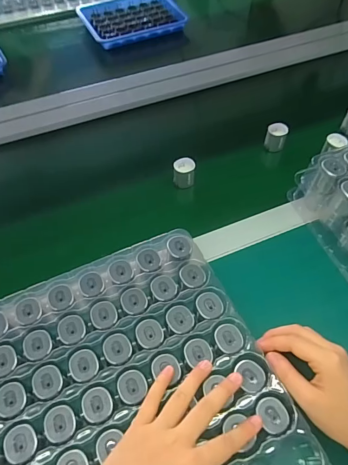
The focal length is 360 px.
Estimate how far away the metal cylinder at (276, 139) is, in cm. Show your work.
Endpoints: (276, 122), (276, 152)
True span ≈ 4.8 cm
Span in pixels = 152 - 122 = 30 px
Depth = focal length * true span / span in pixels = 360 * 4.8 / 30 = 57.6 cm
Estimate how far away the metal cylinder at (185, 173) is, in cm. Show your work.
Endpoints: (184, 157), (184, 189)
True span ≈ 4.7 cm
Span in pixels = 189 - 157 = 32 px
Depth = focal length * true span / span in pixels = 360 * 4.7 / 32 = 52.9 cm
